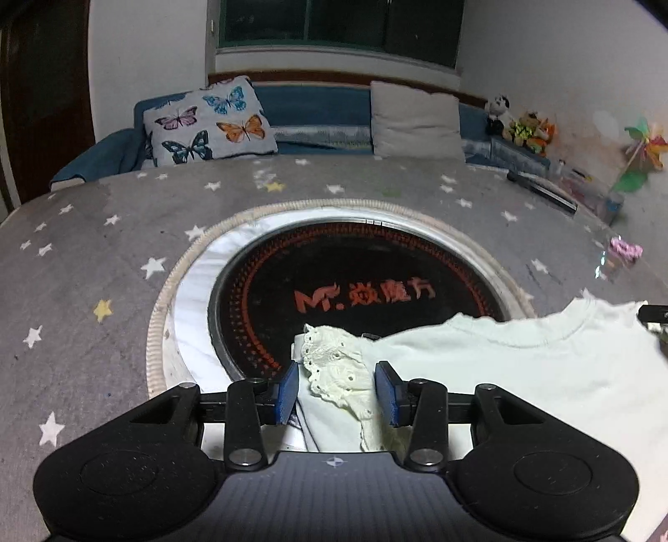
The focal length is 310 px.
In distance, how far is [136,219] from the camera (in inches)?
11.70

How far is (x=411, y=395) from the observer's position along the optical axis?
0.354 feet

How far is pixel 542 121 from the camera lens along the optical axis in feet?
4.816

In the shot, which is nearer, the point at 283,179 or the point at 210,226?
the point at 210,226

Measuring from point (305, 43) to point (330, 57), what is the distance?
27.4cm

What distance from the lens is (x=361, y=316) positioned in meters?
0.222

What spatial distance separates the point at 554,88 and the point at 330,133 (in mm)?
1530

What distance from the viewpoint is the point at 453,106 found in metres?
1.590

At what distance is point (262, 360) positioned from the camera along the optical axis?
185mm

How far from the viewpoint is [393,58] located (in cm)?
198.5

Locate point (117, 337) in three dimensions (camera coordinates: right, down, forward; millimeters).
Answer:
(-155, 32, 177)

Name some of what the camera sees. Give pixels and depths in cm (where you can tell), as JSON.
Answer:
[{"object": "pale white garment", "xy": [522, 375], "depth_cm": 18.0}, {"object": "plain cushion", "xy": [413, 121], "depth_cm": 156.6}, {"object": "round black cooktop", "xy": [355, 284], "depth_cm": 24.8}, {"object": "butterfly cushion", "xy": [209, 121], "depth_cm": 123.4}, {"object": "star-patterned grey table", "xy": [105, 259], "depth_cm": 23.9}, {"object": "lace frill", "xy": [338, 371]}]

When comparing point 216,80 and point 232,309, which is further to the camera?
point 216,80

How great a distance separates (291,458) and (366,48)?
2.844 metres

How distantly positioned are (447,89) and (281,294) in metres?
2.588

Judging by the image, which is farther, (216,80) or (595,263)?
(216,80)

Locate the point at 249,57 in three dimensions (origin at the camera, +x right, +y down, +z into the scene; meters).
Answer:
(-0.656, -1.760, 1.755)

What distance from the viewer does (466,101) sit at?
1965 mm
